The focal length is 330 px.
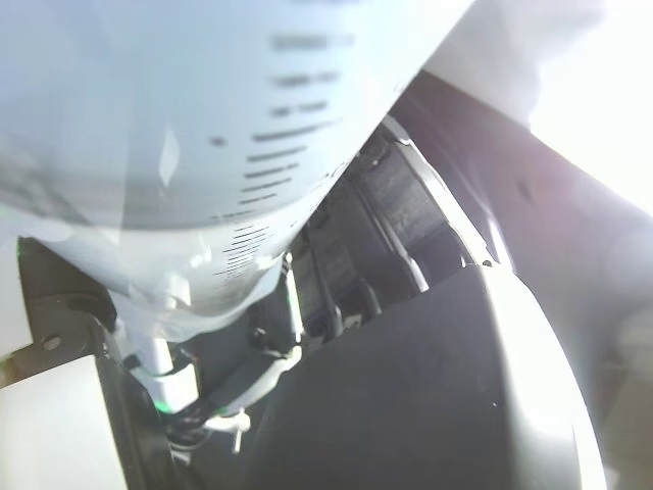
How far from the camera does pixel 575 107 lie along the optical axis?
15.23 inches

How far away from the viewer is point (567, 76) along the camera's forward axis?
0.368 m

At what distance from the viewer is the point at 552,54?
0.360 metres

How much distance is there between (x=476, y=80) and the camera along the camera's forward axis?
1.409 ft

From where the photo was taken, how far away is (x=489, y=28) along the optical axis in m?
0.369

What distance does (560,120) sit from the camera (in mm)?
409

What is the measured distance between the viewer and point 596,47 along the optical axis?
33.4 centimetres

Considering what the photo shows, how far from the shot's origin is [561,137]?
0.423m

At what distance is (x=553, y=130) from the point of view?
422 mm

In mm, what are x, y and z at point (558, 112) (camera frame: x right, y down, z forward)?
(253, -179, 403)
